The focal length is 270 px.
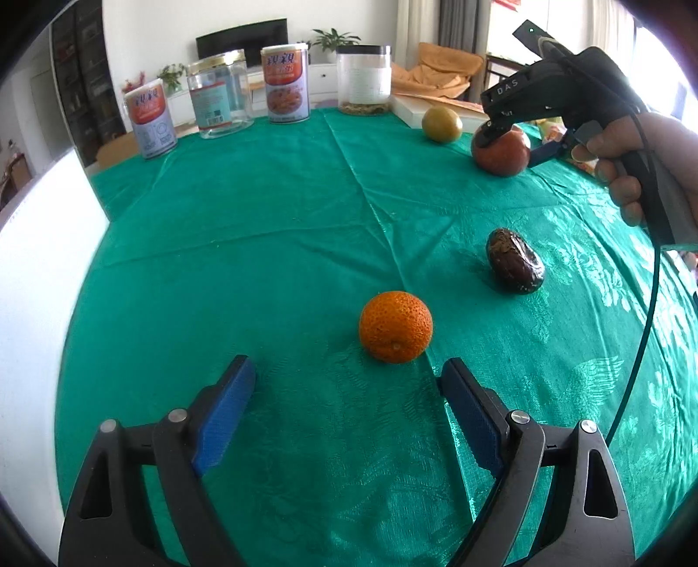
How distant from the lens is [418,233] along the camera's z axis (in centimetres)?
17.3

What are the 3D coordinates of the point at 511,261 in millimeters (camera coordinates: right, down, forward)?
(91, -15, 128)

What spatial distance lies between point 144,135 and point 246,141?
171mm

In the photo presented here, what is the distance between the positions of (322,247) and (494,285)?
109 millimetres

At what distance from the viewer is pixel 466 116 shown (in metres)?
0.300

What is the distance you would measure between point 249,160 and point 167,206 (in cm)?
9.7

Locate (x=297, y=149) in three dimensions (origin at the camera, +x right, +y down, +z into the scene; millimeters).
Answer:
(-52, -149, 257)

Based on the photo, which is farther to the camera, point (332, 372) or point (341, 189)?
point (341, 189)

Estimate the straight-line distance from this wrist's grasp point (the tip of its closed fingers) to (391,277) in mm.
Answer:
52

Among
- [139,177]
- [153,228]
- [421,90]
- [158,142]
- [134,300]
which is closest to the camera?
[134,300]

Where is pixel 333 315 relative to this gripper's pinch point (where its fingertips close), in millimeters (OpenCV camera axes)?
(-6, -21, 4)

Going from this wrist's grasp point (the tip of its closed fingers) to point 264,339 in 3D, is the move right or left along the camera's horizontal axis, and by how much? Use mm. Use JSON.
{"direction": "left", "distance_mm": 40}

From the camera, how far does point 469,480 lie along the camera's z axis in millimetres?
83

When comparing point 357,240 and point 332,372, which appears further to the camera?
point 357,240

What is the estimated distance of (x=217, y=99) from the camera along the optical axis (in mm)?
268

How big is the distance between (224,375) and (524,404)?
0.450ft

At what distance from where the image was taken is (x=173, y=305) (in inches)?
5.41

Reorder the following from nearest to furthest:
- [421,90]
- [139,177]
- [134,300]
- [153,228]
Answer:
[134,300]
[153,228]
[139,177]
[421,90]

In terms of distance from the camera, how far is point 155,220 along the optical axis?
0.191 metres

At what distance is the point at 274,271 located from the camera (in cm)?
15.3

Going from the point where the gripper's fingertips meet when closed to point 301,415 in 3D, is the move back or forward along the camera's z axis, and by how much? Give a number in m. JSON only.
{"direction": "back", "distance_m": 0.026}

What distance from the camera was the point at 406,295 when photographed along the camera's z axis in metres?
0.109

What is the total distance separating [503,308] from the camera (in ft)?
0.446

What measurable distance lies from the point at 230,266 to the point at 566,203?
0.336 metres

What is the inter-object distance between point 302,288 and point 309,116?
323 millimetres

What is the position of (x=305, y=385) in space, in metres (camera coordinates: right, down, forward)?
(-0.018, 0.043, 0.112)
